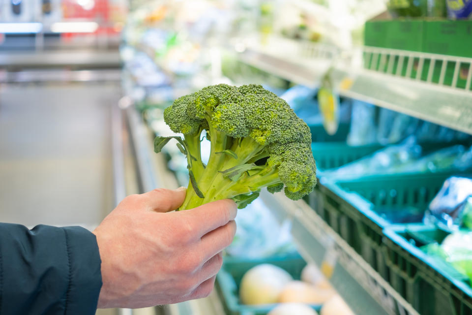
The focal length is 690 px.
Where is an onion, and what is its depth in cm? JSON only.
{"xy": [263, 284], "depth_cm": 126.9}
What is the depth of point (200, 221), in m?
0.81
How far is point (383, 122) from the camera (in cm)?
137.5
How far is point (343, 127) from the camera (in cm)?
144.7
